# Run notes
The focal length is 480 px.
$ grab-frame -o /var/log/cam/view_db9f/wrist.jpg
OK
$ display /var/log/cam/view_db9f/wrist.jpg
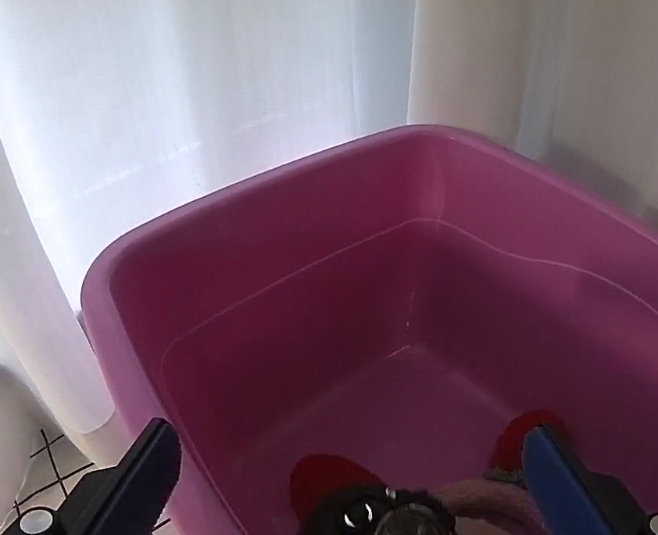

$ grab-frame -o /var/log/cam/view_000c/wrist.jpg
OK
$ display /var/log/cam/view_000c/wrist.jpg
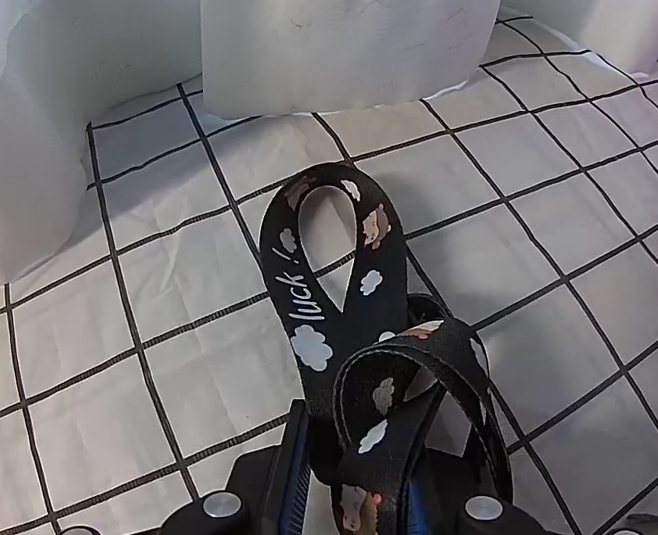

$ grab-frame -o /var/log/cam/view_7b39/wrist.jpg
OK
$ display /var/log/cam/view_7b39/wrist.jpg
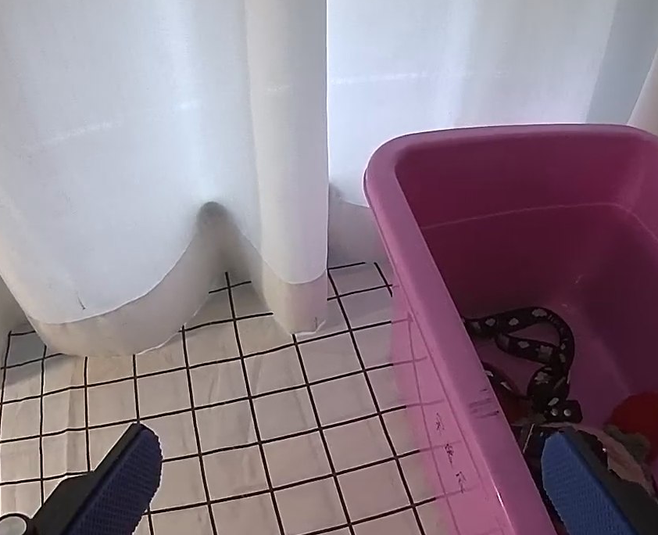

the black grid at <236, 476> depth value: 318 millimeters
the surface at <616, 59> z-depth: 301 millimeters
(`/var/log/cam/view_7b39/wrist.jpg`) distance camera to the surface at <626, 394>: 350 millimeters
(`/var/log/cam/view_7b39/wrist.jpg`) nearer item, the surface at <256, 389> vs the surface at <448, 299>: the surface at <448, 299>
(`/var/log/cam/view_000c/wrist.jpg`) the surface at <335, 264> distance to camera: 155 millimeters
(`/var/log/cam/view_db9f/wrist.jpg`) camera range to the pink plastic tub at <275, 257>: 272 millimeters
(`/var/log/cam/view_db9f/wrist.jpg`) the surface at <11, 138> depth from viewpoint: 212 millimeters
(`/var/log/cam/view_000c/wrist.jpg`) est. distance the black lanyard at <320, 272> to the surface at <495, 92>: 129 millimeters
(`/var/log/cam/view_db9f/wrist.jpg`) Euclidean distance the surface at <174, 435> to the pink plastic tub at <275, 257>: 176 millimeters
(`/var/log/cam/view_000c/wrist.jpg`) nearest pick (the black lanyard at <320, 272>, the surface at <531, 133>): the black lanyard at <320, 272>
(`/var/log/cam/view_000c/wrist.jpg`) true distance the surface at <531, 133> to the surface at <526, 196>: 40 millimeters
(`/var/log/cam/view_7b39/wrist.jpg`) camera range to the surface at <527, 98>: 305 millimeters
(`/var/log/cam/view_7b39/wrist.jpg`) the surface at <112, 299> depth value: 328 millimeters
